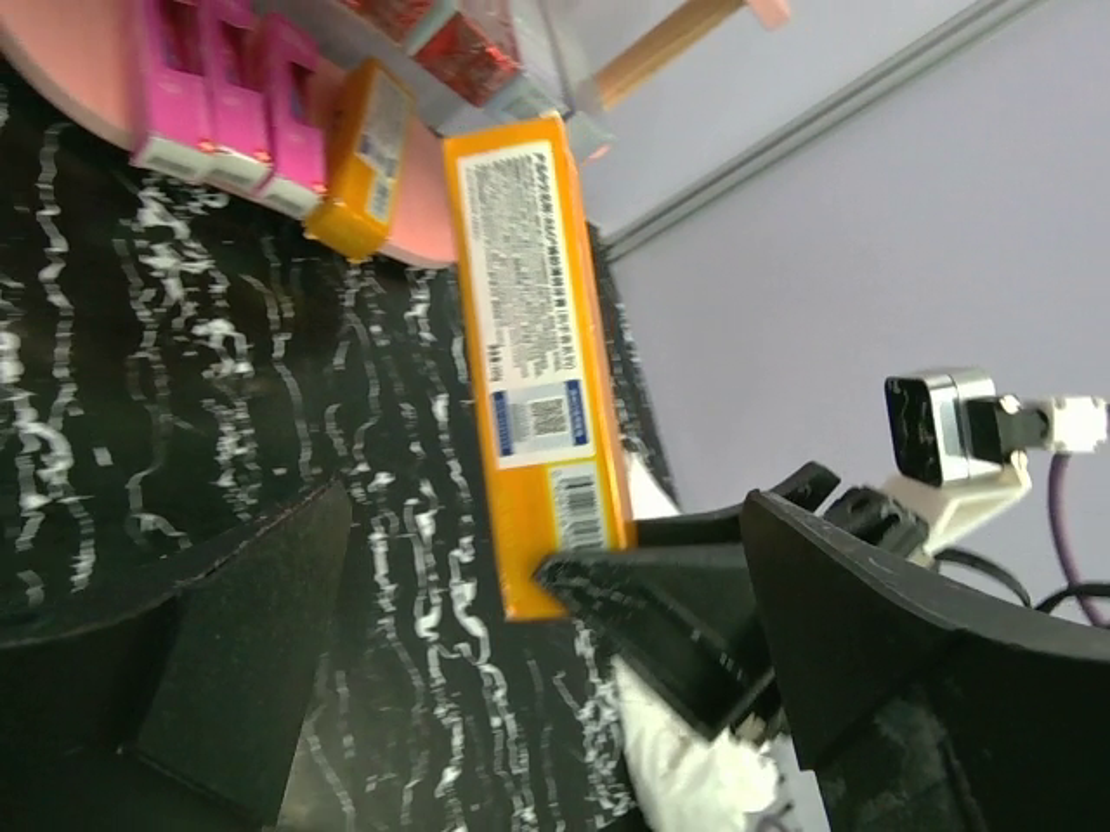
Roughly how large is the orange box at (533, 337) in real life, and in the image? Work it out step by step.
Actual span ≈ 16.0 cm
Endpoints: (502, 127), (565, 547)
Span in pixels = √((565 - 502)² + (547 - 127)²) = 425 px
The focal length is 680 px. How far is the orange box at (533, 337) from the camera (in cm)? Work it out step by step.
Distance from the camera = focal length × actual span / span in pixels = 680 × 16.0 / 425 = 25.6 cm
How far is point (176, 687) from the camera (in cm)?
8.1
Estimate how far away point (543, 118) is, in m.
0.256
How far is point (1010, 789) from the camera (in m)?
0.066
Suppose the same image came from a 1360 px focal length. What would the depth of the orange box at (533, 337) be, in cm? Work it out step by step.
Distance from the camera = focal length × actual span / span in pixels = 1360 × 16.0 / 425 = 51.2 cm
